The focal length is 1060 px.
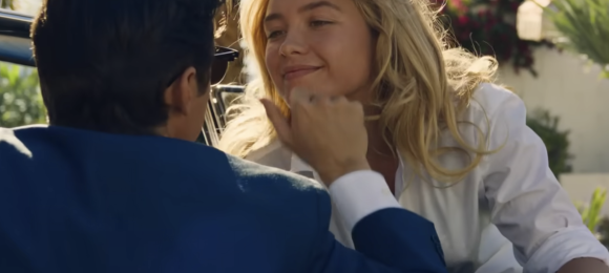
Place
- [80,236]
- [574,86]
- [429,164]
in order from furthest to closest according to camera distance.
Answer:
[574,86] → [429,164] → [80,236]

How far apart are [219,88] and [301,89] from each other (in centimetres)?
110

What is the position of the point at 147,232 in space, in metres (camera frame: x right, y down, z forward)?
(-0.22, 0.14, 1.51)

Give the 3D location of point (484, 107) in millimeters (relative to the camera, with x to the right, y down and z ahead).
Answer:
(455, -73, 2670)

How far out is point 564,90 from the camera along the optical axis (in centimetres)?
1782

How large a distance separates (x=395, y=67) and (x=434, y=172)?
339 mm

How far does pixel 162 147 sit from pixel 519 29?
27.9 ft

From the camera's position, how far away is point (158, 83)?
5.40ft

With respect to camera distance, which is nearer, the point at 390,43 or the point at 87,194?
the point at 87,194

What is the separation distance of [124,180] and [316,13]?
1263 millimetres

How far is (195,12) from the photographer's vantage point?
1.67 meters

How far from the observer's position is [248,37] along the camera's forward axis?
3029 millimetres

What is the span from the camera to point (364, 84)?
280 centimetres

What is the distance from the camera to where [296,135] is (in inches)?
89.7

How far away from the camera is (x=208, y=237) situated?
1.53 m

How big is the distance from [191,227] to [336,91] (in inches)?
49.0

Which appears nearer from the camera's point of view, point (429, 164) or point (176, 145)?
point (176, 145)

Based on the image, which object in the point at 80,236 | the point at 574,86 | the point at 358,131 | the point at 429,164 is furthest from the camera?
the point at 574,86

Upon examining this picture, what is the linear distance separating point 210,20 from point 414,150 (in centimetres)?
104

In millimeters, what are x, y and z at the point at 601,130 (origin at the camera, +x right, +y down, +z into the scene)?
(5210, -100, 18543)

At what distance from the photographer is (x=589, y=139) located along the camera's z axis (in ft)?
60.5

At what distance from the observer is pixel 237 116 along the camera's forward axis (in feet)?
10.1

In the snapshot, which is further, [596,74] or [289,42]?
[596,74]
